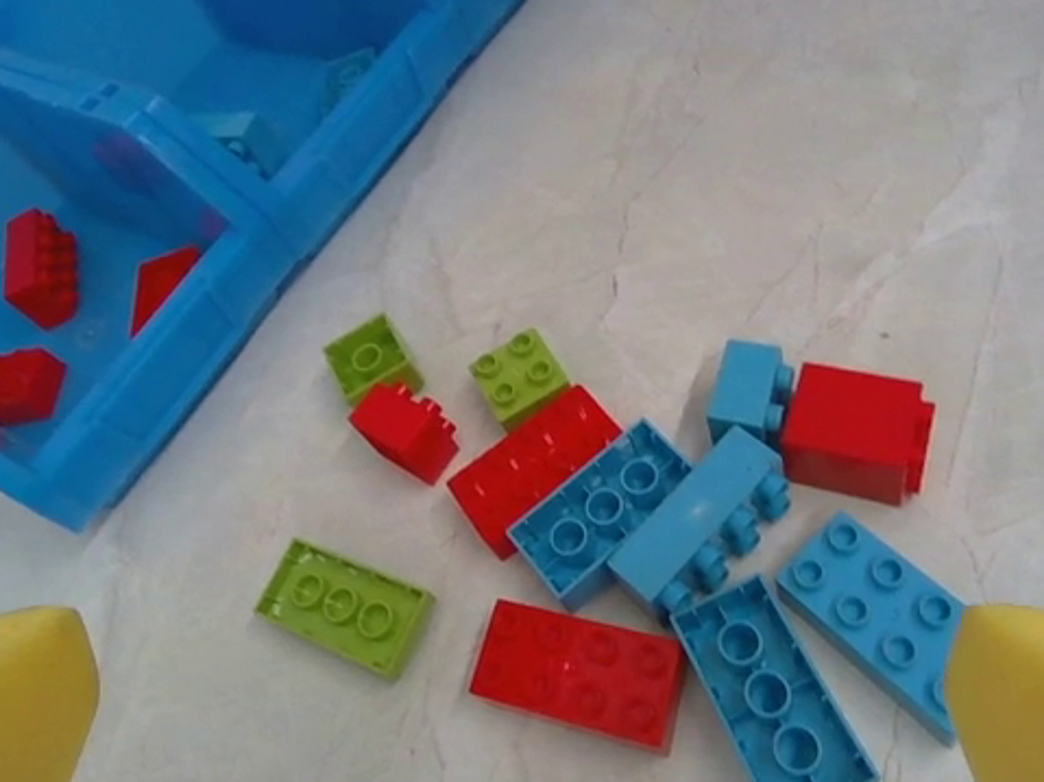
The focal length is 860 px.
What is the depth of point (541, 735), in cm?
27.8
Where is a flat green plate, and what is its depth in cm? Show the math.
Position in the image: (345, 593)
Edges: (325, 648), (364, 568)
Span in pixels = sqrt((364 - 325)^2 + (648 - 568)^2) = 89 px
Physical span ≈ 3.1 cm
Depth = focal length * physical span / span in pixels = 860 * 3.1 / 89 = 30.0 cm
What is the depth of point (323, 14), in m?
0.490
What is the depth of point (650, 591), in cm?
26.3
